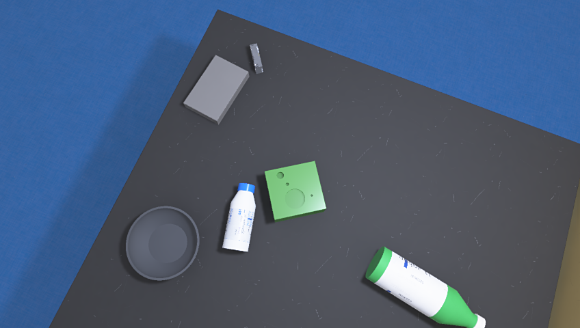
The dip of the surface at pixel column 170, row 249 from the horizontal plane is 0 degrees.
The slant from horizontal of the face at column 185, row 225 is 40 degrees.
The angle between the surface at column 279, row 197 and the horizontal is 0 degrees.
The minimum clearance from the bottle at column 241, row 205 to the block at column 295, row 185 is 0.02 meters.
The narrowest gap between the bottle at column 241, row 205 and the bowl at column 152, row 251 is 0.04 meters.
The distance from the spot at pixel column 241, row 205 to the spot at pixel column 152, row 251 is 0.18 meters.
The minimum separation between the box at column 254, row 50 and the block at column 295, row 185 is 0.21 meters.
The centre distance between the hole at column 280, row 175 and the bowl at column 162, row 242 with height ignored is 0.23 meters.
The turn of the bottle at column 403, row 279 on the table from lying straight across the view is 32 degrees.
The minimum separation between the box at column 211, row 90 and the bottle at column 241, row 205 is 0.13 meters.
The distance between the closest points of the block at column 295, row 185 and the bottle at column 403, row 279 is 0.12 meters.
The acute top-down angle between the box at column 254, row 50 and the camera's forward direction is 18 degrees.
